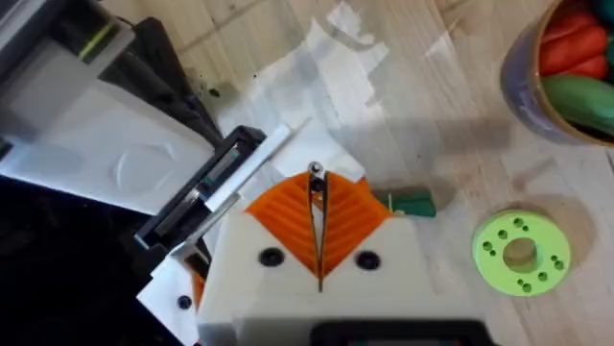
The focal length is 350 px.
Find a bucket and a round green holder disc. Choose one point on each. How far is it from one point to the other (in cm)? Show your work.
Bucket: pixel (528, 101), depth ≈ 30.3 cm
Round green holder disc: pixel (528, 278), depth ≈ 36.1 cm
Difference across the image ≈ 17.5 cm
Depth difference = 36.1 - 30.3 = 5.8 cm
Total distance = √(difference across the image² + depth difference²) = √(17.5² + 5.8²) = 18.4 cm
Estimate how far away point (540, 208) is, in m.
0.371
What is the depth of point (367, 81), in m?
0.391
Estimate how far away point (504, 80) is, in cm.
35.3
